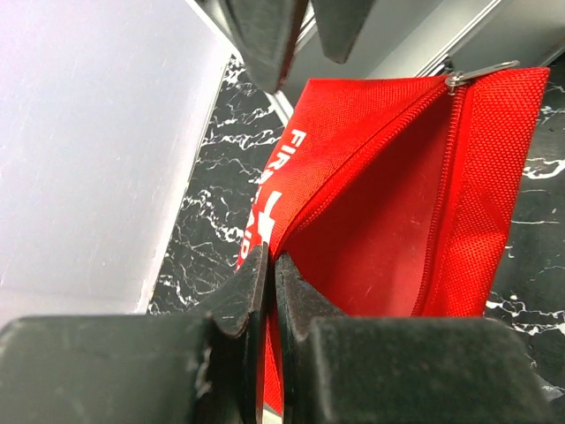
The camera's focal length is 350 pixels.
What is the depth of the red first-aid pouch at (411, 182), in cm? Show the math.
Real span ≈ 11.3 cm
Edges: (275, 147), (512, 208)
Apparent span = sqrt((512 - 275)^2 + (208 - 147)^2) = 245 px
Depth = focal length * real span / apparent span = 350 * 11.3 / 245 = 16.1 cm
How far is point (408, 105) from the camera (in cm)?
13.5
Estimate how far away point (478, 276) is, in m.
0.14
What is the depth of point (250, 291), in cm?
9.6
